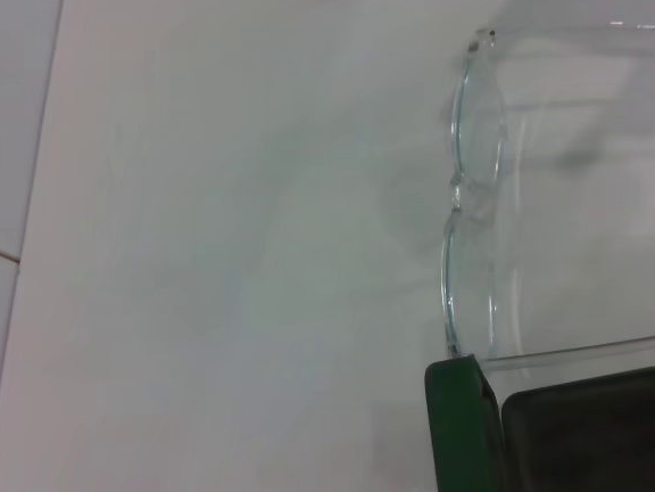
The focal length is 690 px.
Point (7, 275) is at a depth of four hundred thirty-six millimetres.
Measured from the camera, the lenses at (469, 239) is three hundred fourteen millimetres away.
Measured from the camera, point (227, 272) is three hundred seventy-four millimetres away.
From where the picture was taken, point (115, 140) is about four hundred sixty millimetres away.
The camera sees point (498, 89) at a depth of three hundred thirty-five millimetres.
When point (369, 63) and point (94, 95) are compared by distance to the camera, the closer is point (369, 63).
